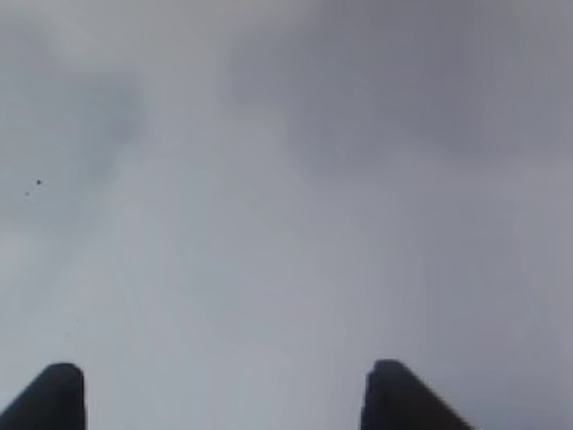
- point (325, 353) distance to camera: 24.9 cm.
- point (178, 105) → point (344, 223) length: 6.4 cm.
- camera proximity point (525, 418) vs point (163, 0): Point (163, 0).
